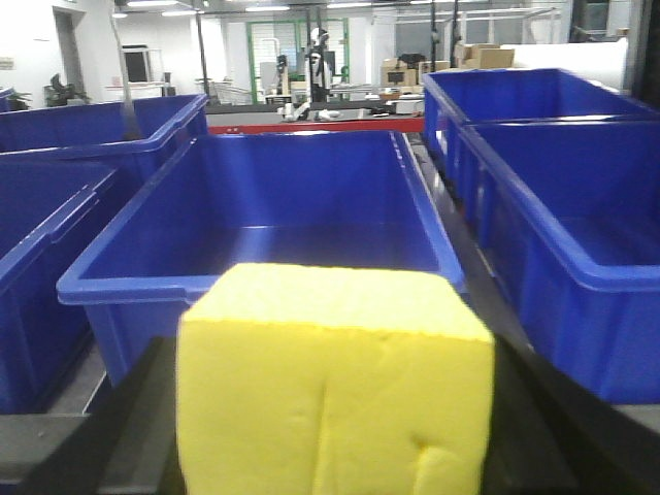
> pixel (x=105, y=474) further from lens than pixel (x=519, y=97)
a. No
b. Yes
a
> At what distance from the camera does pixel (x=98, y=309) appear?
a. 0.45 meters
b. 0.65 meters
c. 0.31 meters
a
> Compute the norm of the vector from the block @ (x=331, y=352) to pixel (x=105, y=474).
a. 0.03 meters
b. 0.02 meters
a
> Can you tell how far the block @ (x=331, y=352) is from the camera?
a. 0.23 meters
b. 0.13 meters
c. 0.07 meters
c
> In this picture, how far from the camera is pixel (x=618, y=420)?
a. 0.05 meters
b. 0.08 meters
b
